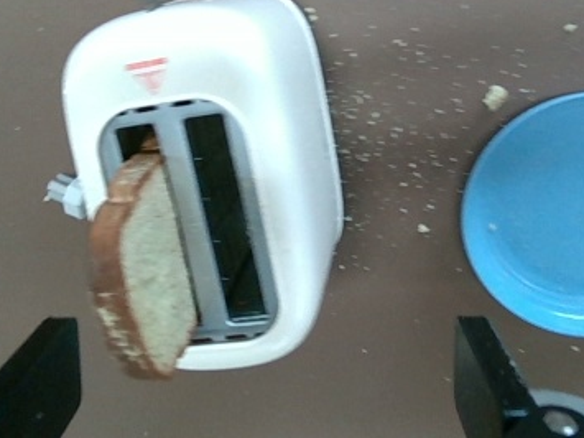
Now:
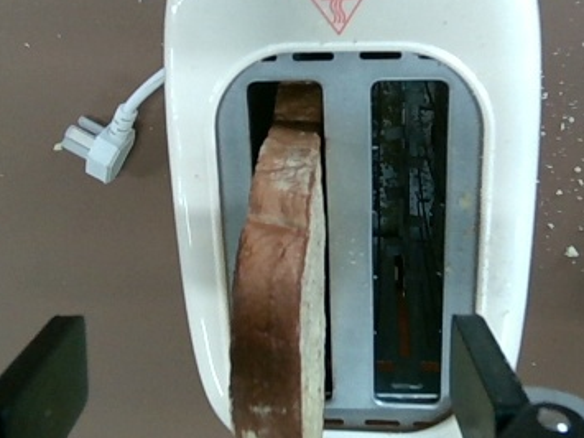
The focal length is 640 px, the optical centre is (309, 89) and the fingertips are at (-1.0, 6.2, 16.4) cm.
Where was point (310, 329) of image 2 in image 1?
[147, 262]
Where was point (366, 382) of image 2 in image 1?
[221, 311]
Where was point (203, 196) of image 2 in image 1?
[97, 198]
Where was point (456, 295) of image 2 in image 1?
[258, 243]
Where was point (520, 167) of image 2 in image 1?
[276, 158]
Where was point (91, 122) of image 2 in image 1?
[65, 176]
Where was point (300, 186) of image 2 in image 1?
[133, 181]
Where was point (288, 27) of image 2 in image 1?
[127, 95]
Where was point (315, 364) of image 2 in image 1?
[166, 290]
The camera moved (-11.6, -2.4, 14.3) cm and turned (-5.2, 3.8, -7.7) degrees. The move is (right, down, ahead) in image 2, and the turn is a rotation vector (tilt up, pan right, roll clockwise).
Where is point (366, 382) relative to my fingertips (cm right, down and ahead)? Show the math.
Same point in image 1: (221, 311)
Lens distortion: small
Without the rotation = (221, 311) rotated by (5.2, -3.8, 7.7) degrees = (155, 234)
Disparity in x = 155 - 366 = -211 px
Pixels from centre = 155 - 309 = -154 px
Depth = (focal length * move right - pixels from centre * move ahead) / disparity = (640 * (-11.6) - (-154) * 14.3) / (-211) = (-7424 - (-2202.2)) / (-211) = -5221.8 / (-211) = 24.7 cm
Right of the camera = (x - centre x) * depth / focal length = (366 - 309) * 24.7 / 640 = 2.2 cm
Down from the camera = (y - centre y) * depth / focal length = (382 - 89) * 24.7 / 640 = 11.3 cm
Offset = (right, down, depth) - fingertips = (2.2, 11.3, 24.7) - (-1.0, 6.2, 16.4) = (3.2, 5.1, 8.3) cm
Is that point where the fingertips would close? no
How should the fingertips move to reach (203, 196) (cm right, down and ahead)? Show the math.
Same point in image 1: (97, 198)
Lens distortion: small
Without the rotation = (97, 198) rotated by (5.2, -3.8, 7.7) degrees = (42, 109)
Disparity in x = 42 - 203 = -161 px
Pixels from centre = 42 - 309 = -267 px
Depth = (focal length * move right - pixels from centre * move ahead) / disparity = (640 * (-11.6) - (-267) * 14.3) / (-161) = (-7424 - (-3818.1)) / (-161) = -3605.9 / (-161) = 22.4 cm
Right of the camera = (x - centre x) * depth / focal length = (203 - 309) * 22.4 / 640 = -3.7 cm
Down from the camera = (y - centre y) * depth / focal length = (196 - 89) * 22.4 / 640 = 3.7 cm
Offset = (right, down, depth) - fingertips = (-3.7, 3.7, 22.4) - (-1.0, 6.2, 16.4) = (-2.7, -2.5, 6.0) cm
Is that point where the fingertips would close? no
